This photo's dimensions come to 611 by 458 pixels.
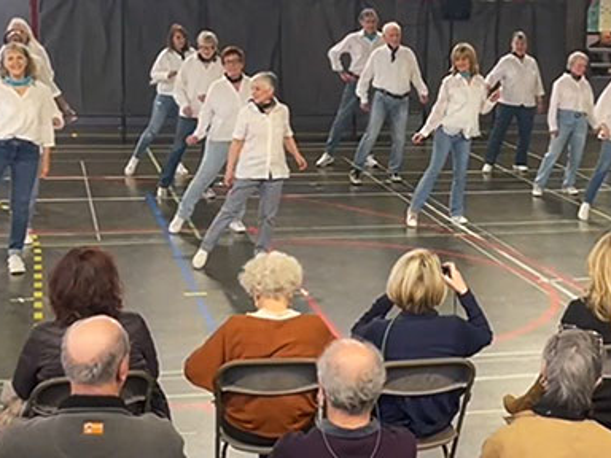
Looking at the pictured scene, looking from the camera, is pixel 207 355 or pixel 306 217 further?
pixel 306 217

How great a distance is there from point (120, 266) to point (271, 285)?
18.4 feet

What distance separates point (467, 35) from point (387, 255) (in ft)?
38.7

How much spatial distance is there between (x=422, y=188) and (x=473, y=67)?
1332 mm

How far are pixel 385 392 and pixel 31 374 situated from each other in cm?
141

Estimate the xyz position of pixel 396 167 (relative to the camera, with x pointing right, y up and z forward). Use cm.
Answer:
(114, 77, 1614)

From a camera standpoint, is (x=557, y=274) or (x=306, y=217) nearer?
(x=557, y=274)

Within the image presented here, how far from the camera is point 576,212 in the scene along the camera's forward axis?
14.0 metres

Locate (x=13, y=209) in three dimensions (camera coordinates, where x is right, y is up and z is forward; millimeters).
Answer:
(-2294, 157, 10503)

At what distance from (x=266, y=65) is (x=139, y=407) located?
17.0 m

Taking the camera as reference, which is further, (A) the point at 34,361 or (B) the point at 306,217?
(B) the point at 306,217

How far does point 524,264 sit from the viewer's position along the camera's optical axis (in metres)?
11.2

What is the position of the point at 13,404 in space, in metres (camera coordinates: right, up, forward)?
(-1.18, -0.72, 5.41)

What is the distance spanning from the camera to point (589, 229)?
12910 millimetres

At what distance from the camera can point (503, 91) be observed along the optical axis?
17.2m

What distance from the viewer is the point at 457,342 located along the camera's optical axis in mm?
5537

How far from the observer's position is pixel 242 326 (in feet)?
18.1

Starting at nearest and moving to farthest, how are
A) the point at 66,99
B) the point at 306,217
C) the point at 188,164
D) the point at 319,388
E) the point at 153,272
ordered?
the point at 319,388 < the point at 153,272 < the point at 306,217 < the point at 188,164 < the point at 66,99

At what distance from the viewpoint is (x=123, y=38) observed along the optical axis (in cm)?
2132

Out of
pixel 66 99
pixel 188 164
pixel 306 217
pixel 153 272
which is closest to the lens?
pixel 153 272

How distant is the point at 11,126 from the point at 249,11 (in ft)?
39.7

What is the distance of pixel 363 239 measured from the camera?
12304 mm

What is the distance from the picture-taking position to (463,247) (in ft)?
39.3
